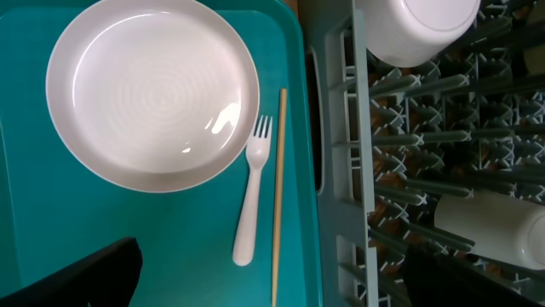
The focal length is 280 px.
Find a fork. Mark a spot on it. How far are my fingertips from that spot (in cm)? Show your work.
Where the fingertips would meet: pixel (270, 252), depth: about 9.5 cm
Fork: pixel (258, 147), depth: about 29.2 cm
Ahead = object depth - fingertip depth = 29.2 - 9.5 = 19.7 cm
Right of the fingertips: about -1.4 cm
Down from the fingertips: about -4.0 cm
Total distance = sqrt(ahead^2 + right^2 + down^2) = sqrt(19.7^2 + (-1.4)^2 + (-4.0)^2) = 20.2 cm
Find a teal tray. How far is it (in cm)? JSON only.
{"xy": [66, 212], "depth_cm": 26.0}
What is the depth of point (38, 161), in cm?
25.3
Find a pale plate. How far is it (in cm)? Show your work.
Position in the image: (152, 84)
Edges: (47, 95), (258, 95)
Apparent size = 258 - 47 = 211 px
Actual size: about 18.5 cm
Distance from the camera = focal length * actual size / apparent size = 280 * 18.5 / 211 = 24.5 cm
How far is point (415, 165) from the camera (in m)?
0.33
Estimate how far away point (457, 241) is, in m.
0.26
